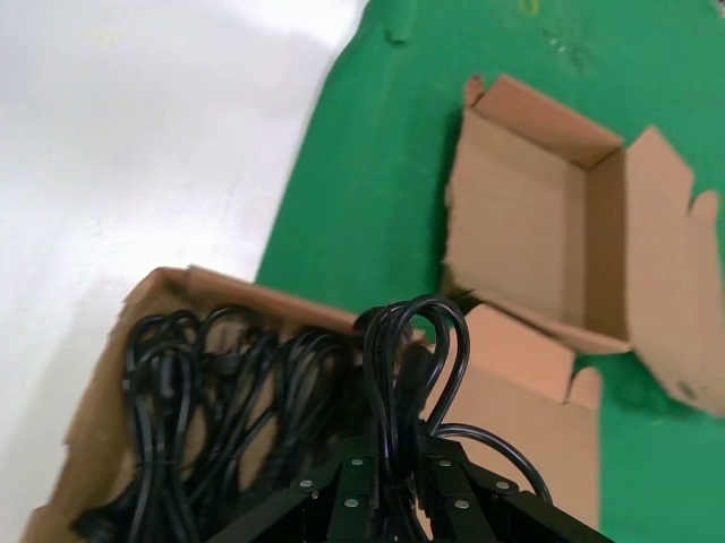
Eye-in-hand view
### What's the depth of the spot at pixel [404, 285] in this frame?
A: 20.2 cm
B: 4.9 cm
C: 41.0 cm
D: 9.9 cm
C

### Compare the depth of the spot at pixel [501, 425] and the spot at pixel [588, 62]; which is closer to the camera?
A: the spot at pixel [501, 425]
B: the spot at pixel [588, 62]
A

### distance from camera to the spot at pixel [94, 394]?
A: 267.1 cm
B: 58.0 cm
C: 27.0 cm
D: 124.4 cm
C

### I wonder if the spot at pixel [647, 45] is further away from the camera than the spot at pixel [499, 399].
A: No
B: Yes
B

